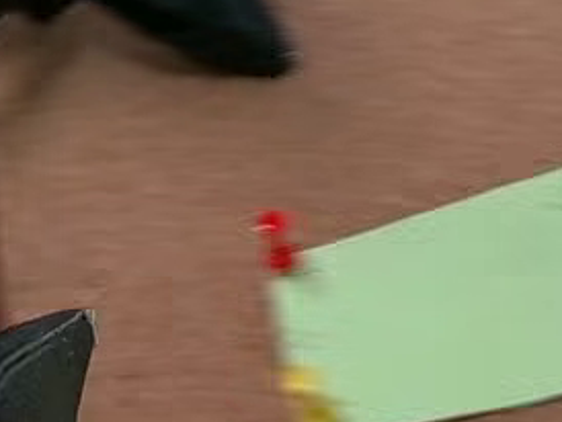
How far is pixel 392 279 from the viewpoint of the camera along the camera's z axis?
17.7cm

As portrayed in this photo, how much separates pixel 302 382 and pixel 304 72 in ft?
0.350

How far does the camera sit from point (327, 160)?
0.689ft

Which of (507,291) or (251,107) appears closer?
(507,291)

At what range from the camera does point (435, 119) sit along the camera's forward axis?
0.215m

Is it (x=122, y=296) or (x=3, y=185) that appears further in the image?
(x=3, y=185)

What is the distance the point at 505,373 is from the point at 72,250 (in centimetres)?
10.8

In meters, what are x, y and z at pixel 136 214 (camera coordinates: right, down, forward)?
(-0.037, 0.001, 0.206)

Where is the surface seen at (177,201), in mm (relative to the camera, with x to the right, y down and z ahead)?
(-27, -2, 208)

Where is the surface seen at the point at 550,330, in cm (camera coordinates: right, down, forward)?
(5.5, 2.4, 16.2)

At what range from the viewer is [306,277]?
0.598ft

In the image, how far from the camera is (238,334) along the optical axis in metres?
0.174

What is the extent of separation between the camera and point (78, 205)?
21.2 centimetres

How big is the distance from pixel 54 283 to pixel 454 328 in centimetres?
9.5

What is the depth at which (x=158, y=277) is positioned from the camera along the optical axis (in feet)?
0.623

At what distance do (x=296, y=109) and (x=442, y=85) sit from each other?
41 mm

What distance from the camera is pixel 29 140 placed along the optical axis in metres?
0.235

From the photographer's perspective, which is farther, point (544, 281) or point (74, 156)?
point (74, 156)

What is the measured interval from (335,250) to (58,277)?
0.221 feet

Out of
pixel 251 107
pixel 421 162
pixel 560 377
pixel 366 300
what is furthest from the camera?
pixel 251 107

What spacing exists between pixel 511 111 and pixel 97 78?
125mm

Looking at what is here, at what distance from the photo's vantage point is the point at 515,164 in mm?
198

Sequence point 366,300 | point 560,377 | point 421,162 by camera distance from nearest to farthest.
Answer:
point 560,377
point 366,300
point 421,162
